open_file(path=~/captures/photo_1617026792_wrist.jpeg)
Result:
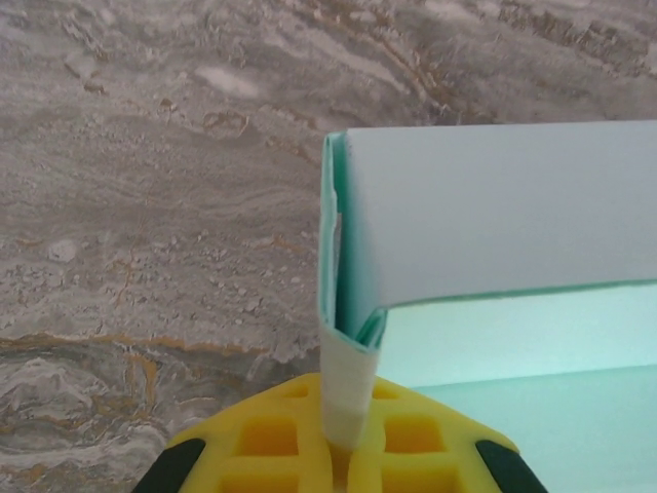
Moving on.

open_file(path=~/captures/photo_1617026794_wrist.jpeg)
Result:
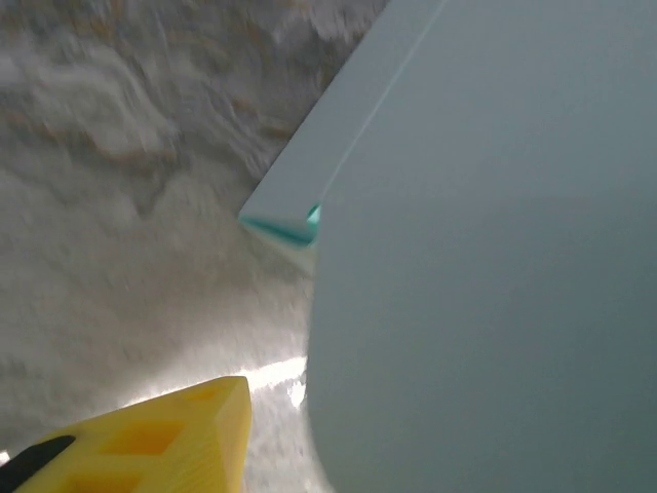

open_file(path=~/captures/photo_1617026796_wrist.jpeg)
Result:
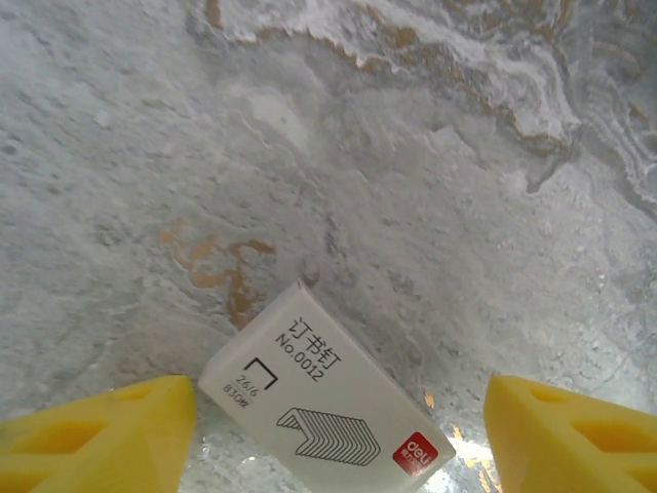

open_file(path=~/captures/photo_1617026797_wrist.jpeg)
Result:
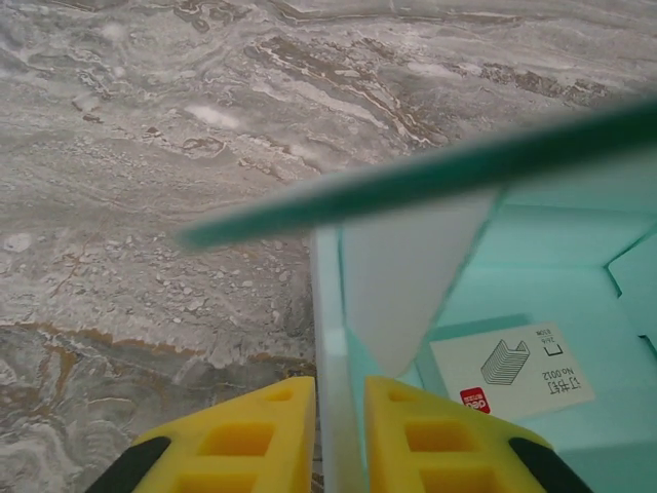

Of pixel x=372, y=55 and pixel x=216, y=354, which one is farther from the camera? Pixel x=372, y=55.
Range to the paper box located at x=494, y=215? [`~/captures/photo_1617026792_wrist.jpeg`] About 59 millimeters.
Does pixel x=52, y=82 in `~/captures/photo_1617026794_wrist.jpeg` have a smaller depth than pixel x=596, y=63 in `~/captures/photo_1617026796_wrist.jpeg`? Yes.
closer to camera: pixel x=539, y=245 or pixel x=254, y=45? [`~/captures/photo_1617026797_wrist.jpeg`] Pixel x=539, y=245.
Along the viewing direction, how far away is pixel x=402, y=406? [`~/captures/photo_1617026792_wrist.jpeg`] About 73 millimeters.
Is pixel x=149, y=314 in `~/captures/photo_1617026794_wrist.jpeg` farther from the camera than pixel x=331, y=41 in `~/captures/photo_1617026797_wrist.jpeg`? No.
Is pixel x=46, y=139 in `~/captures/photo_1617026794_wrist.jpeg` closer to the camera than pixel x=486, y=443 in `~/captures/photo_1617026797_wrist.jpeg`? No.
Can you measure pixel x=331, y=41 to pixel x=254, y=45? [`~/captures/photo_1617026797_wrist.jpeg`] About 56 millimeters.
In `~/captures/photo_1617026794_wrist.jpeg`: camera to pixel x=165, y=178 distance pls About 98 millimeters.
